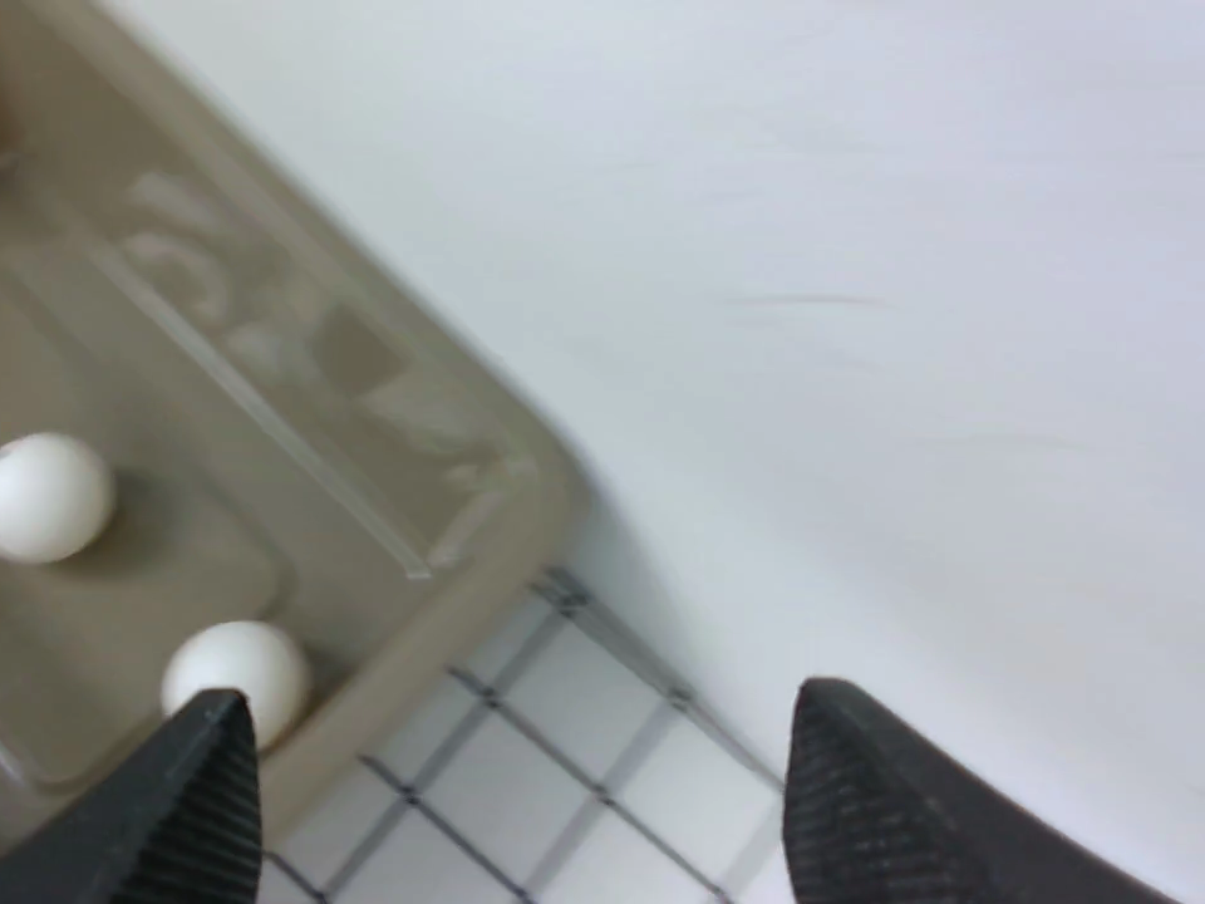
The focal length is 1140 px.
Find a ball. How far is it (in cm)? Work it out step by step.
Pixel: (42, 491)
Endpoints: (40, 433), (40, 563)
Size in pixels = 563 - 433 = 130 px
Actual size ≈ 4.0 cm
Depth = focal length · actual size / size in pixels = 1140 · 4.0 / 130 = 35.1 cm
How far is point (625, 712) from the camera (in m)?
0.37
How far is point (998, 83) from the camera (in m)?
0.13
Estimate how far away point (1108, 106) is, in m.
0.12
